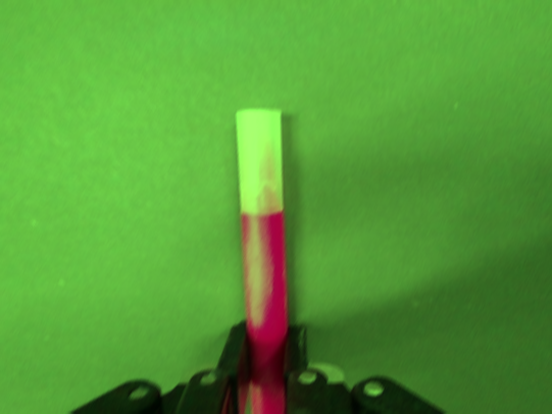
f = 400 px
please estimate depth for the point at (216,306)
About 163 mm.
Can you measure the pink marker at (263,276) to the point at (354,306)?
About 44 mm.
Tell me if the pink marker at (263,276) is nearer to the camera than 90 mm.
No.
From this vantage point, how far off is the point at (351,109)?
About 147 mm.
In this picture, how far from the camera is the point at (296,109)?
About 148 mm.
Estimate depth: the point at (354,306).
About 158 mm.
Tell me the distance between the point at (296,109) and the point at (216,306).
About 85 mm.
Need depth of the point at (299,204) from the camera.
About 154 mm.
